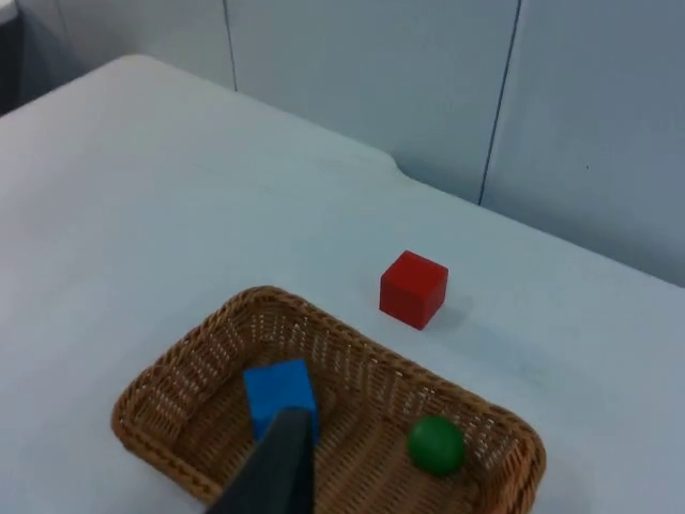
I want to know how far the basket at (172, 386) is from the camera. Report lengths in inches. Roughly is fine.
Somewhere near 21 in.
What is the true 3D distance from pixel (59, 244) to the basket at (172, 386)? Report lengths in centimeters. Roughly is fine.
I'd say 28 cm.
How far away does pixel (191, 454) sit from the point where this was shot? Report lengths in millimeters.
Approximately 526 mm.
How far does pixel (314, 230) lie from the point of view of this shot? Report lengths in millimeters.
It's 741 mm away.
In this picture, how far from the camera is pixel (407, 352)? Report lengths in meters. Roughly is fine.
0.62 m or so.
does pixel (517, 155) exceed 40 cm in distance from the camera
Yes
